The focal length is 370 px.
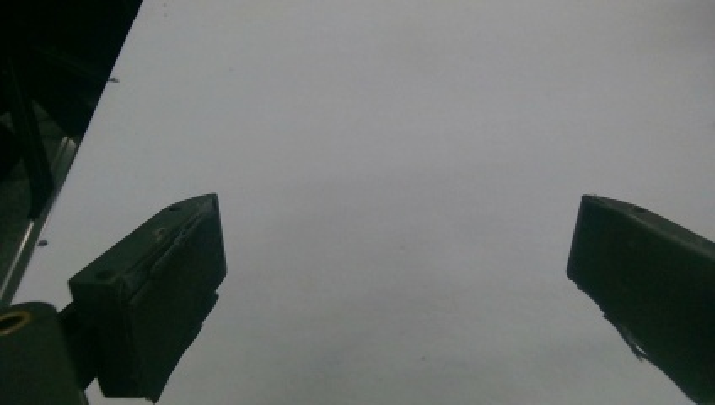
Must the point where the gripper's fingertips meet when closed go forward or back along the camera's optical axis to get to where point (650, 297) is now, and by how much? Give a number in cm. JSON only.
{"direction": "back", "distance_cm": 4.2}

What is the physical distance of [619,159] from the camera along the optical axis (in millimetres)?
178

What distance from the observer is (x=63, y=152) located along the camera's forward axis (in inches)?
46.68

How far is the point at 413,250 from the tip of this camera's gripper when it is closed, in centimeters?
4.8

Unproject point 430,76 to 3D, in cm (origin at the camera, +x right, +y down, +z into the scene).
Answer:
(4.5, -7.8, 22.5)

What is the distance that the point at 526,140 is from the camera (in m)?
0.189

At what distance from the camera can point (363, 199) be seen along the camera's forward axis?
17.1 centimetres

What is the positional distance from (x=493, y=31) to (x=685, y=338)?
24.1 cm

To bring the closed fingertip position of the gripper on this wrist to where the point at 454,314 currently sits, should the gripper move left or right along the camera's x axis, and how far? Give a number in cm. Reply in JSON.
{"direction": "right", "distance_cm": 2.6}

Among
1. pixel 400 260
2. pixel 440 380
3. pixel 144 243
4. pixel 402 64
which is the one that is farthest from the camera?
pixel 402 64

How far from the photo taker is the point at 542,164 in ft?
0.586

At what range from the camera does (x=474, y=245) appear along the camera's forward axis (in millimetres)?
154

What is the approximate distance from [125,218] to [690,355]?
0.199 m

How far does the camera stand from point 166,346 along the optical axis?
0.223 feet

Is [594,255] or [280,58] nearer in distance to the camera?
[594,255]

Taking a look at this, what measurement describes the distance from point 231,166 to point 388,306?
0.353 ft

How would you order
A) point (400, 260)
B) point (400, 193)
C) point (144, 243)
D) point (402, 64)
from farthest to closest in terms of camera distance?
point (402, 64), point (400, 193), point (400, 260), point (144, 243)

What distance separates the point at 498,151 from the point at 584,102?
6.7cm

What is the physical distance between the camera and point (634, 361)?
124 mm

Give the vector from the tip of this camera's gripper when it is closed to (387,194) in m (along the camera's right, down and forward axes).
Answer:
(0.004, -0.006, 0.061)

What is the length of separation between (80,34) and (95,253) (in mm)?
1223

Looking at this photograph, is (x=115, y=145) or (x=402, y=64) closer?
(x=115, y=145)

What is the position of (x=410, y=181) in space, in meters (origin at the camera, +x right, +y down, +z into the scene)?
(0.026, -0.010, 0.176)

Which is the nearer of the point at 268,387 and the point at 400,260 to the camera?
the point at 268,387

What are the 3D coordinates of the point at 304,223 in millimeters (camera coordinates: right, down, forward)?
(-24, 9, 165)

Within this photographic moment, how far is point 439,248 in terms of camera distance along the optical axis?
15.3 cm

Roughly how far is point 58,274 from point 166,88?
128 millimetres
